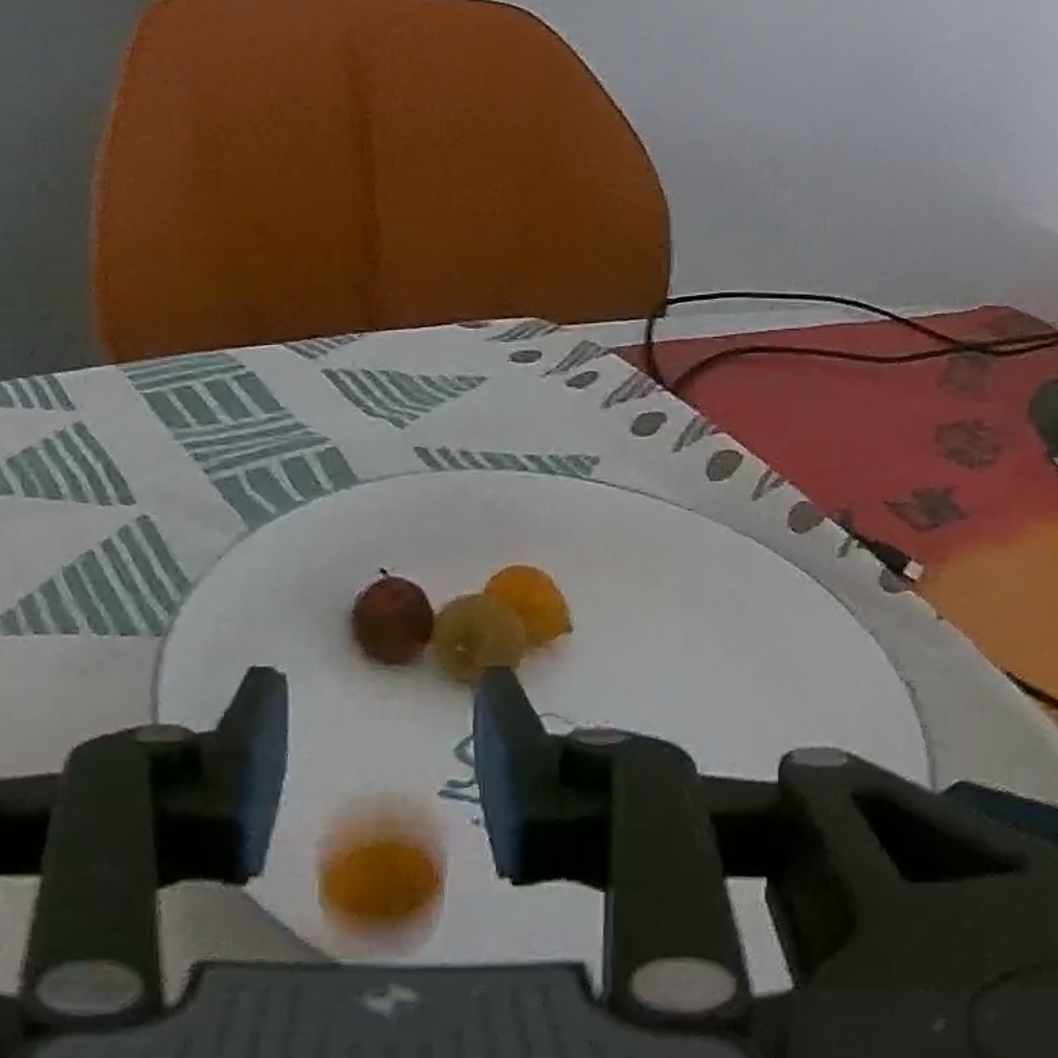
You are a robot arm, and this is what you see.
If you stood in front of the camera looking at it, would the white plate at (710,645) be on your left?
Yes.
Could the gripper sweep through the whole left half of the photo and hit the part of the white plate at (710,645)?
No.
